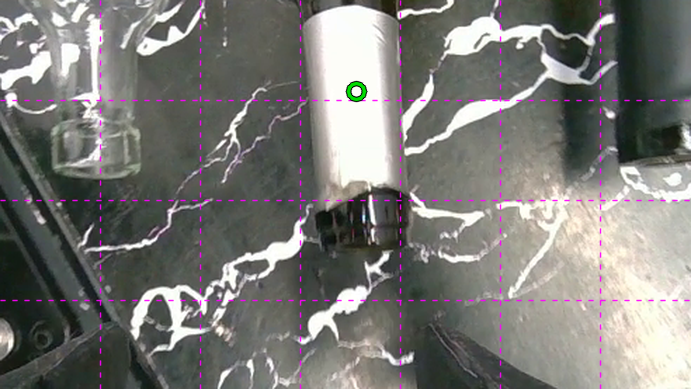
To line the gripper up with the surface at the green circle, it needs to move 2.3 cm right.
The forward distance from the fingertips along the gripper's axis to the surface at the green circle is 6.4 cm.
